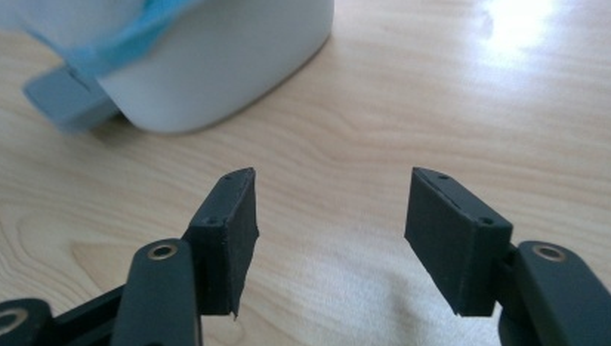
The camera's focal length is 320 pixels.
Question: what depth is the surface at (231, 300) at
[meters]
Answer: 0.073 m

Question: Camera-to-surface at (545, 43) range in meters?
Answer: 0.209 m

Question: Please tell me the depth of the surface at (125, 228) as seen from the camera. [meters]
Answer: 0.160 m

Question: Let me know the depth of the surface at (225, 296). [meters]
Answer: 0.072 m

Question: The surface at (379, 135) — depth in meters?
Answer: 0.178 m

